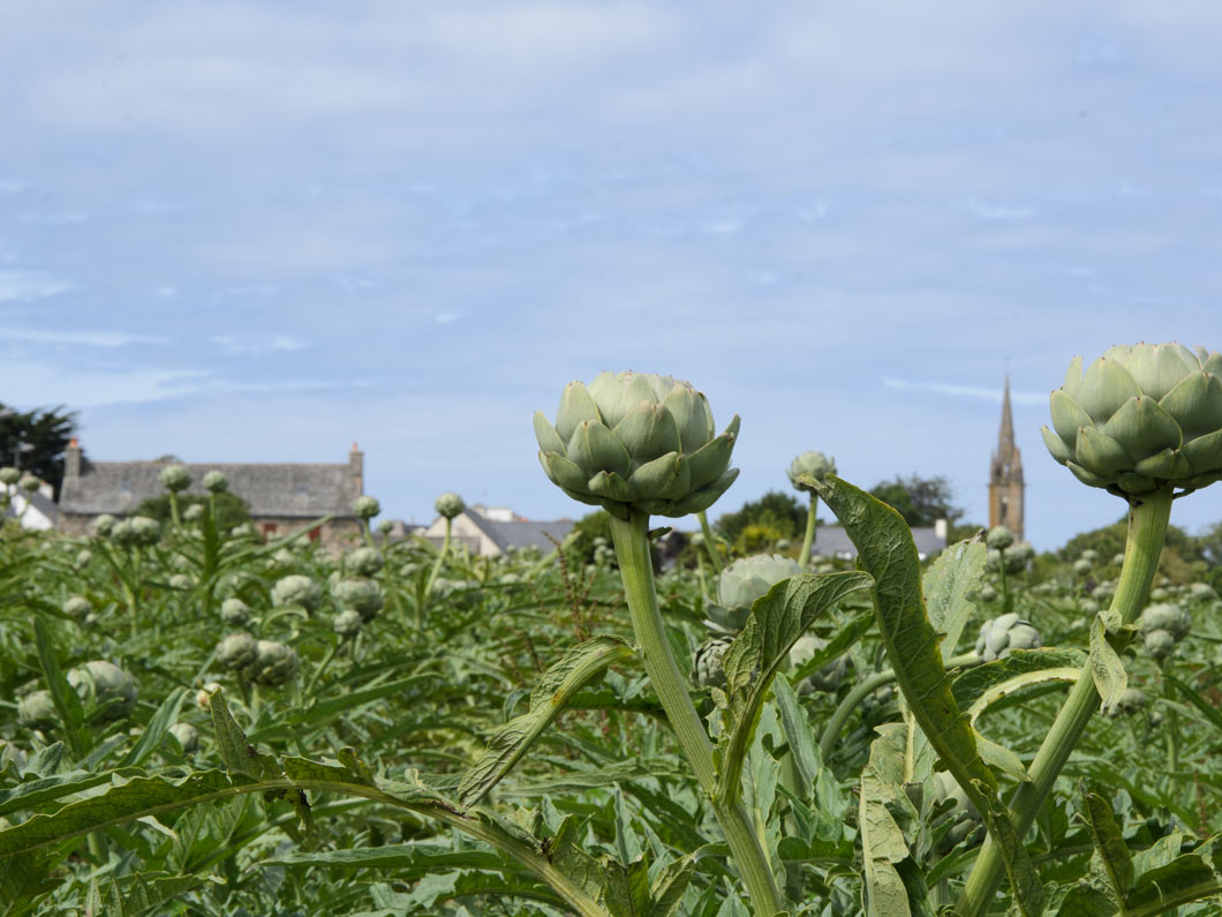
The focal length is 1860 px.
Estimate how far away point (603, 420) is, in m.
1.04
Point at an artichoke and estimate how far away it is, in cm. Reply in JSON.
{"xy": [1153, 419], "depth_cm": 103.3}
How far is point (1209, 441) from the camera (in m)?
1.03
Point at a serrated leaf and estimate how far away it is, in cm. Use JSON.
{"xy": [906, 628], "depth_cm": 103.0}
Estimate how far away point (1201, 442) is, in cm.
103.3
